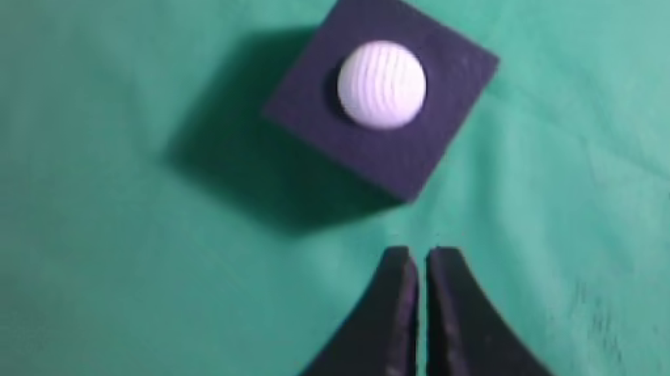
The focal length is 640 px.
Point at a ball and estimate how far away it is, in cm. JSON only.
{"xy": [380, 85], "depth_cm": 28.6}
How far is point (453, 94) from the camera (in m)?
0.298
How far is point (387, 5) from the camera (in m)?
0.303
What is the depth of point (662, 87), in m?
0.376
